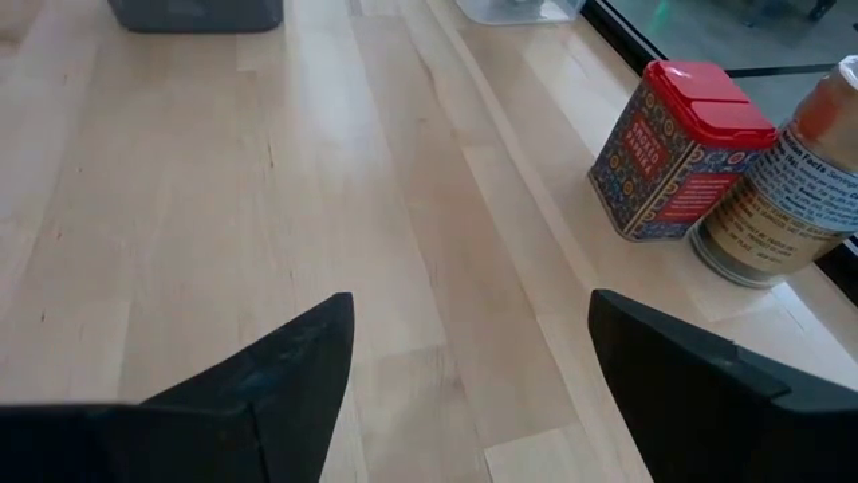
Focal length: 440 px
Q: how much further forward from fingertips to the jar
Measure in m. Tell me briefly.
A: 0.10 m in the pointing direction.
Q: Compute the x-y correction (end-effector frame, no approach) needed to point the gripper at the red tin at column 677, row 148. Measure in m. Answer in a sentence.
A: Adjust 0.11 m to the right and 0.02 m up.
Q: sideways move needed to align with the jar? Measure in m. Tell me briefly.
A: For the jar: 0.16 m to the right.
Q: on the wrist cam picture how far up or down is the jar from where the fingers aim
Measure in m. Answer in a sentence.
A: I'd say 0.01 m up.
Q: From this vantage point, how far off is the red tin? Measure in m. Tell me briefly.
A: Close to 0.21 m.
